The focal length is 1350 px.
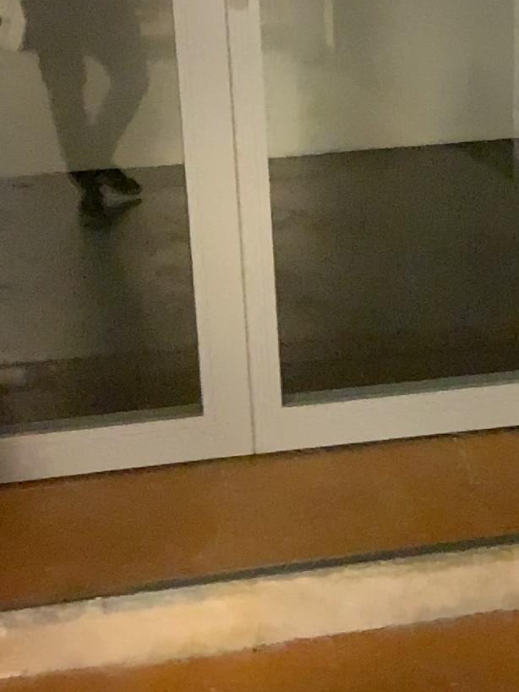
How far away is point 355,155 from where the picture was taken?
4703 millimetres

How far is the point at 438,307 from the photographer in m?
3.24

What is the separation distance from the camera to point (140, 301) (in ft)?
11.5

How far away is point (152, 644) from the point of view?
88.6 inches

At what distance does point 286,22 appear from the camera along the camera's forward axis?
4.51 meters

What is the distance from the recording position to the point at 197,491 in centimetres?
253

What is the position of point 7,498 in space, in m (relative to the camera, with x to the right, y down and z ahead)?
(-0.47, 0.28, 2.56)

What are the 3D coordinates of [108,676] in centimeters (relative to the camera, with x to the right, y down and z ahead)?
(-24, 52, 221)

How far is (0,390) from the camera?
2.99m

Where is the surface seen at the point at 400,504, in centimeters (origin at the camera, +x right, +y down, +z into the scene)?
(25, 28, 243)

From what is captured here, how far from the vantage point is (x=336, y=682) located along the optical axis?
7.13 ft

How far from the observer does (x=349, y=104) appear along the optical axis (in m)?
4.64
